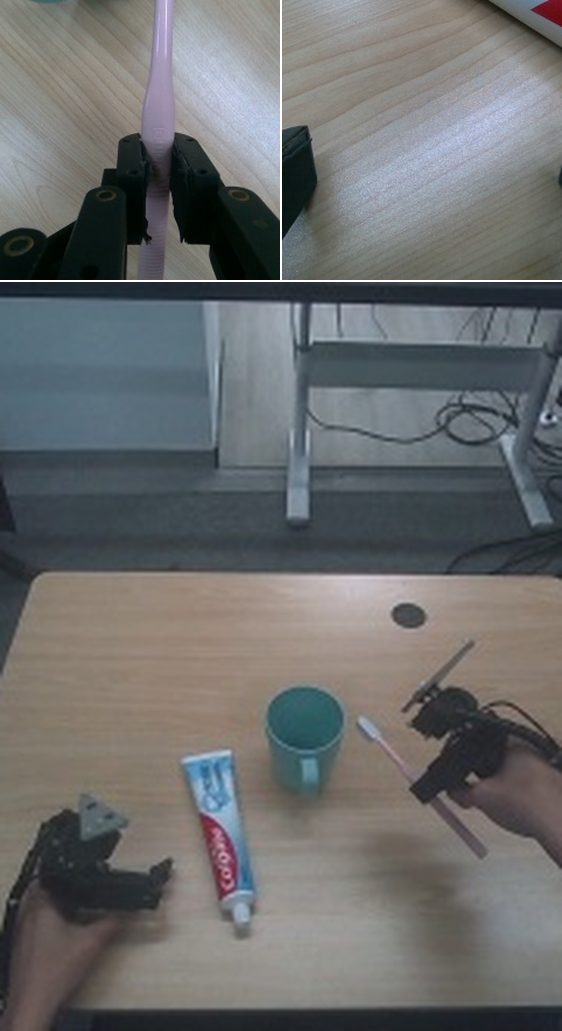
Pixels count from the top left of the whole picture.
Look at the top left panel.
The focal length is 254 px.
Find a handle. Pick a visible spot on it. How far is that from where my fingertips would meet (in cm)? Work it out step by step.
Where the fingertips would meet: at (153, 159), depth ≈ 11.2 cm
Handle: at (159, 134), depth ≈ 9.4 cm
Forward = object depth − fingertip depth = 9.4 − 11.2 = -1.8 cm
Right of the fingertips ≈ 0.1 cm
Down from the fingertips ≈ -1.0 cm
Distance = √(forward² + right² + down²) = √((-1.8)² + 0.1² + (-1.0)²) = 2.1 cm
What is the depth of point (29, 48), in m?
0.192
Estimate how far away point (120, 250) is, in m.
0.052
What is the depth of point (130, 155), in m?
0.087
